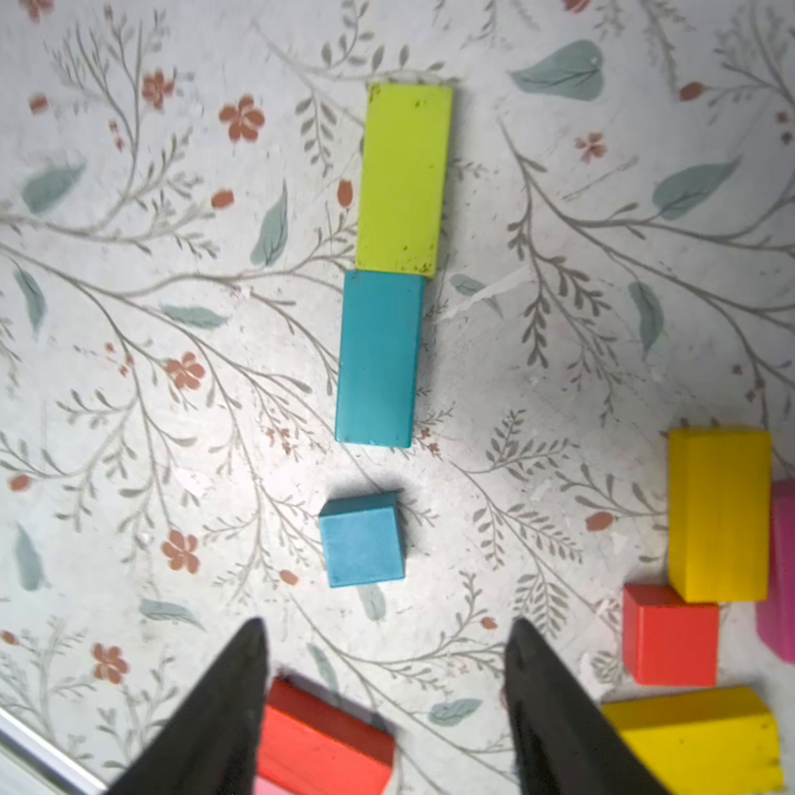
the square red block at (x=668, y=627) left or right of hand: right
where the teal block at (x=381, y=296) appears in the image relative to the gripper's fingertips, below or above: above
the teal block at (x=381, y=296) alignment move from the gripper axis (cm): 0.5 left; 4.4 up
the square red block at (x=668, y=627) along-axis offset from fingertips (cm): 5.0
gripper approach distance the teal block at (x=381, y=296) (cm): 9.6
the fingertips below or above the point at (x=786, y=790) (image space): above
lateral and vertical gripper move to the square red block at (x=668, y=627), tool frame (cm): 10.3 right; 6.1 down
